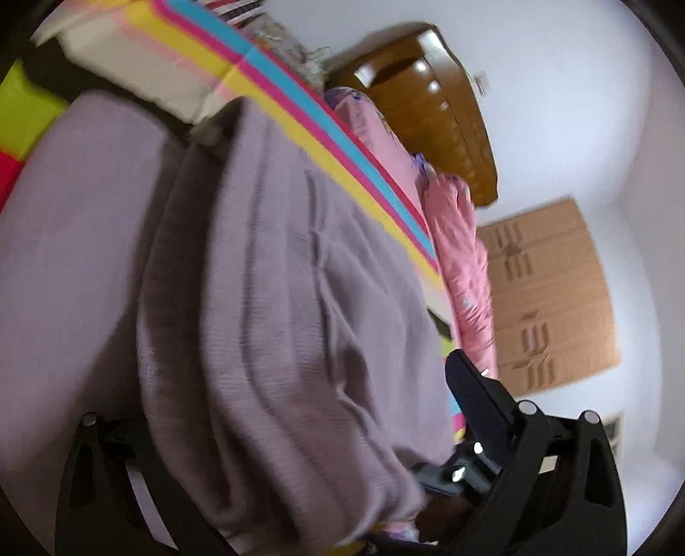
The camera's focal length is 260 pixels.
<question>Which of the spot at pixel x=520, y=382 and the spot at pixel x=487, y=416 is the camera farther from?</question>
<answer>When the spot at pixel x=520, y=382 and the spot at pixel x=487, y=416 are compared by camera distance, the farther is the spot at pixel x=520, y=382.</answer>
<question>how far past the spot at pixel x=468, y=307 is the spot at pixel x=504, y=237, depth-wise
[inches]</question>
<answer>Measured from the camera, the spot at pixel x=504, y=237 sits behind the spot at pixel x=468, y=307 by 53.7 inches.</answer>
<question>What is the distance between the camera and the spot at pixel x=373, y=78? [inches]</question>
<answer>The spot at pixel x=373, y=78 is at a depth of 40.5 inches.</answer>
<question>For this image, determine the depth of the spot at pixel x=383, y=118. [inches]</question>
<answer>The z-distance from the camera to the spot at pixel x=383, y=118 is 45.3 inches.</answer>
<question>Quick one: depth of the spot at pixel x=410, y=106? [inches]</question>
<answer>From the viewpoint of this photo, the spot at pixel x=410, y=106 is 45.3 inches away.</answer>
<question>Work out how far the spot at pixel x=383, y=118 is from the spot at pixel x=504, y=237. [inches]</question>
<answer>The 3D distance between the spot at pixel x=383, y=118 and the spot at pixel x=504, y=237 comes to 80.0 inches.</answer>
